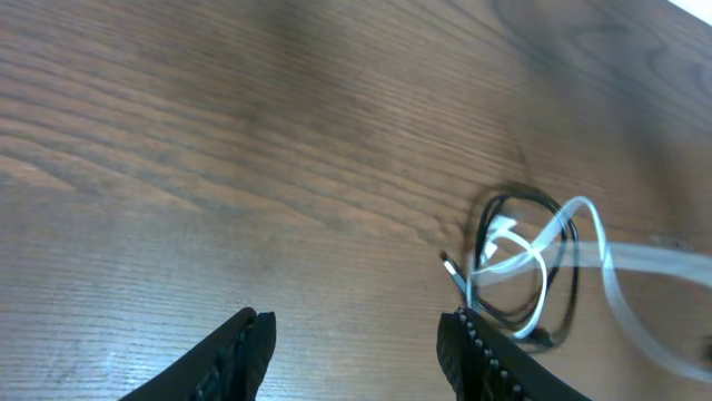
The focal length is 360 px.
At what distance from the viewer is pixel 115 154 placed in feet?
0.747

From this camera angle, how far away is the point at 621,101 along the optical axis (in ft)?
1.348

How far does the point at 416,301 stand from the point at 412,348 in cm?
3.8

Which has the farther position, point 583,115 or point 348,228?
point 583,115

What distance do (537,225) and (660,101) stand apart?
0.257 m

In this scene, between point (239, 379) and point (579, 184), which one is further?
point (579, 184)

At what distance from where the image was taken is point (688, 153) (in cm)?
45.3

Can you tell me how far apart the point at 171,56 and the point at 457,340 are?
0.830 feet

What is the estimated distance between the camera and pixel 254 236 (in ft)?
0.839

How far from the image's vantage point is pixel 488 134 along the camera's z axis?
1.108 feet

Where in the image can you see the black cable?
(522, 198)

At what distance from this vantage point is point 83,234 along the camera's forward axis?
0.719ft

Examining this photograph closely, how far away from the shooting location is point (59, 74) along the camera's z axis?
0.219 m

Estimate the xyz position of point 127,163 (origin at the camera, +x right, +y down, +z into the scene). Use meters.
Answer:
(-0.148, -0.024, 0.230)

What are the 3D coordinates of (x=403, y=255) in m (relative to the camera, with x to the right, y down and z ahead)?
(0.037, 0.045, 0.297)

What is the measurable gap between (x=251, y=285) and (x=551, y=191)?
0.978 ft

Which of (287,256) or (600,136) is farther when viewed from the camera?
(600,136)

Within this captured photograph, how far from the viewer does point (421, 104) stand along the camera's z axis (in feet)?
1.025
